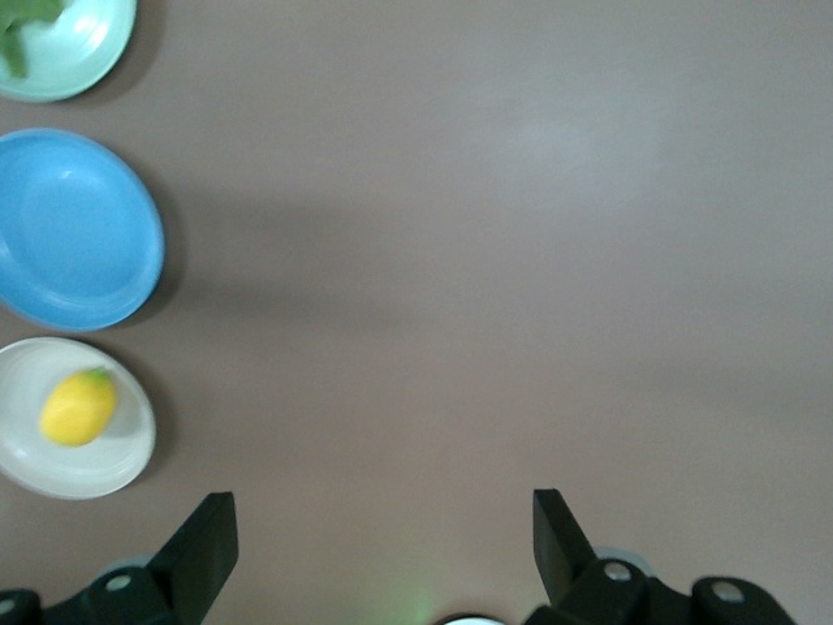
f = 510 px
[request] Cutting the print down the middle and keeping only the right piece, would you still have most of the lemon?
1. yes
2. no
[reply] 2. no
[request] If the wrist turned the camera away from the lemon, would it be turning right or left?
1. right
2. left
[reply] 1. right
